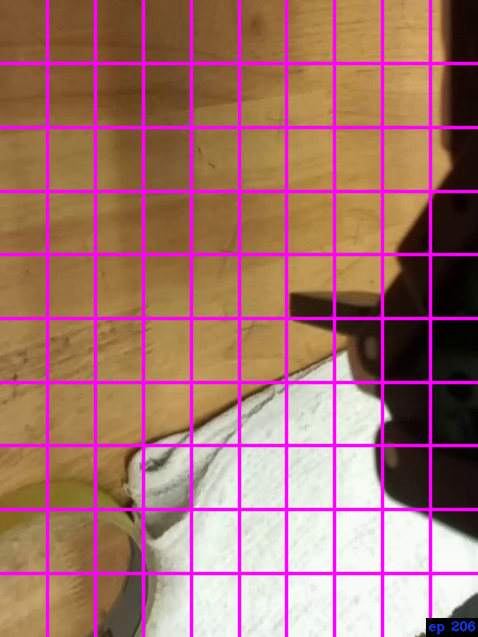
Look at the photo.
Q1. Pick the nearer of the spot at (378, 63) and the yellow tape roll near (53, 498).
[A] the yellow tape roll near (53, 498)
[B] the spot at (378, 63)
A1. [A]

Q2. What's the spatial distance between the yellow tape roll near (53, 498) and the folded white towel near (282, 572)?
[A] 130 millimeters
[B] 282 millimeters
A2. [A]

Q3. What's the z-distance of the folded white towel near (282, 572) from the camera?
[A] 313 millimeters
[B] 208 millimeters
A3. [A]

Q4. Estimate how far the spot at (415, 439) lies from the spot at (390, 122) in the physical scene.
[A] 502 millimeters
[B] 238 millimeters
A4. [B]

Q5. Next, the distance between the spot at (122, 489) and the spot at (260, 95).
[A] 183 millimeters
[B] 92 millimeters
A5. [A]

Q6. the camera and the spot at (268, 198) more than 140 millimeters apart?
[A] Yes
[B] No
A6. [A]

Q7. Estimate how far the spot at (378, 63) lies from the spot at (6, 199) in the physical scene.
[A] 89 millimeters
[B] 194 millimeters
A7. [B]

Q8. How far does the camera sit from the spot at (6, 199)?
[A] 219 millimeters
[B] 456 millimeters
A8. [A]

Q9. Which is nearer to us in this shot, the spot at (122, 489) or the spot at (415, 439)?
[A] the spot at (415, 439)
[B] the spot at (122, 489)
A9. [A]

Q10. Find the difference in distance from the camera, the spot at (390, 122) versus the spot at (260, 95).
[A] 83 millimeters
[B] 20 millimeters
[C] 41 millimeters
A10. [C]

